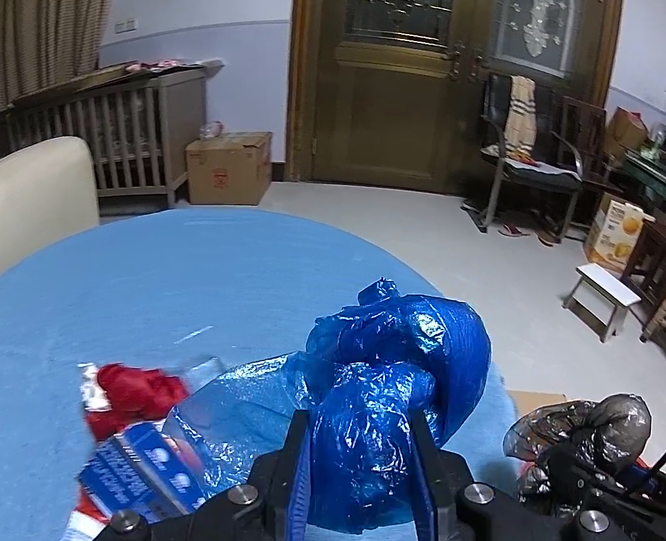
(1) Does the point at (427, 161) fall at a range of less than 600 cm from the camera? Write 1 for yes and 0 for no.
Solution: 1
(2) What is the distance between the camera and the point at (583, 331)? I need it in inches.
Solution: 57.2 in
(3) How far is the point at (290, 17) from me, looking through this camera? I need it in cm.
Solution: 210.2 cm
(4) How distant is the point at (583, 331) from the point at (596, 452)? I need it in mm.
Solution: 1588 mm
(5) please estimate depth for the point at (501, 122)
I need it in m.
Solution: 2.252 m
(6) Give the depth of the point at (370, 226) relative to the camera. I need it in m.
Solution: 2.137 m
